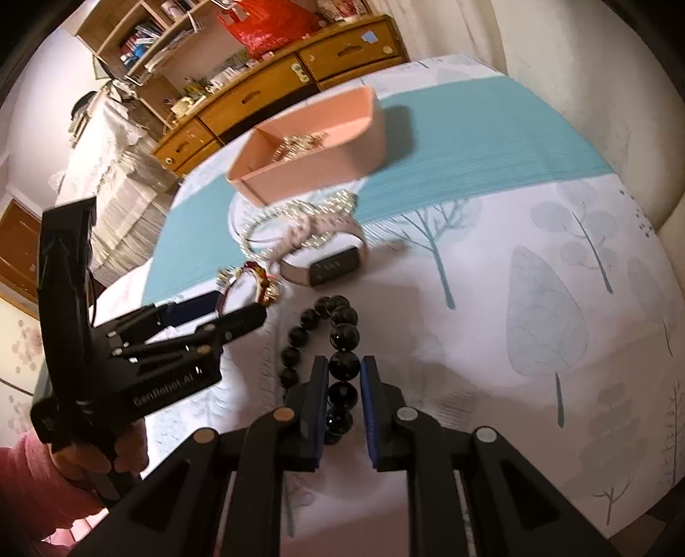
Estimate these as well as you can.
Query: What distance separates the surface at (351, 499) from the camera?
Result: Around 0.128 m.
Query: Between the surface at (469, 412) and the surface at (279, 330), what's closest to the camera?
Result: The surface at (469, 412) is closest.
Query: Estimate how far from the lens the surface at (532, 168) is.
Result: It's roughly 0.161 m from the lens.
Query: how far away is the surface at (428, 335) from the camera in this shot
Result: I'd say 0.153 m.
Query: Is the distance from the camera to the surface at (219, 234) smaller than the distance from the camera to the surface at (331, 175)?
Result: No
